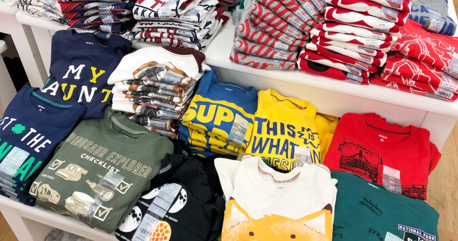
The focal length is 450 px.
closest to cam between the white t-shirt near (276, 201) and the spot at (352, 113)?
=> the white t-shirt near (276, 201)
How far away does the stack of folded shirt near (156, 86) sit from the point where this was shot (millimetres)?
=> 993 millimetres
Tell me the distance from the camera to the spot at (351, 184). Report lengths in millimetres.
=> 917 millimetres
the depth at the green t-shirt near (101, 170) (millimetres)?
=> 931 millimetres
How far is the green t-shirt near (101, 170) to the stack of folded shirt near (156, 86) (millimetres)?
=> 217 millimetres
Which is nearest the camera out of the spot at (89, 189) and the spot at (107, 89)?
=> the spot at (89, 189)
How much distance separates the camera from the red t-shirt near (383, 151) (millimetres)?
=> 1004 millimetres
